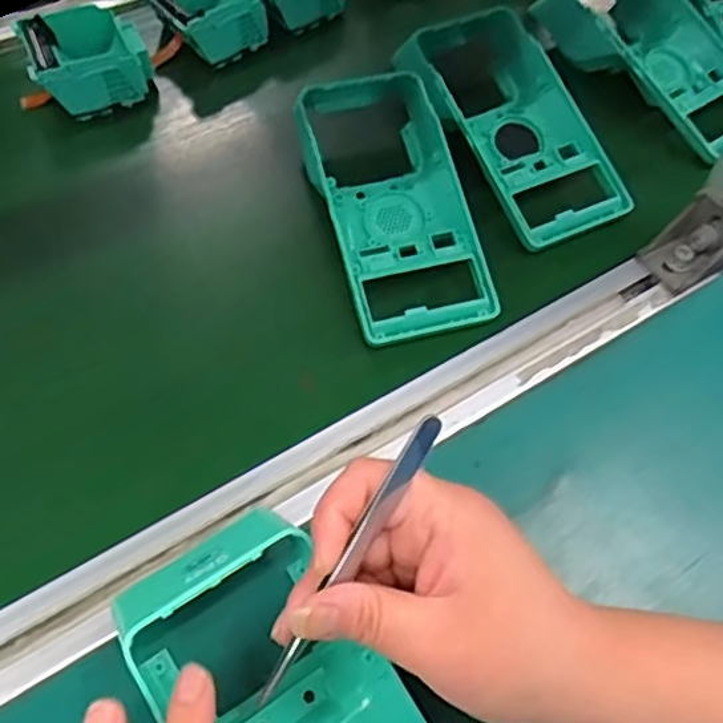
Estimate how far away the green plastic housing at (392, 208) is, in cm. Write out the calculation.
Opposite edges: (350, 78), (435, 334)
Real size across the line of sight: about 16.0 cm
Apparent size = sqrt((435 - 350)^2 + (334 - 78)^2) = 270 px
Focal length: about 740 px
Distance = focal length * real size / apparent size = 740 * 16.0 / 270 = 43.9 cm
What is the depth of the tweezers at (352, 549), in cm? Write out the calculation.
Opposite edges: (436, 416), (263, 705)
Real size across the line of sight: about 12.1 cm
Apparent size = sqrt((436 - 263)^2 + (705 - 416)^2) = 337 px
Distance = focal length * real size / apparent size = 740 * 12.1 / 337 = 26.6 cm
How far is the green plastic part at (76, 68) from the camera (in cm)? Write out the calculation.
Opposite edges: (28, 76), (145, 44)
Real size across the line of sight: about 8.6 cm
Apparent size = sqrt((145 - 28)^2 + (76 - 44)^2) = 121 px
Distance = focal length * real size / apparent size = 740 * 8.6 / 121 = 52.6 cm
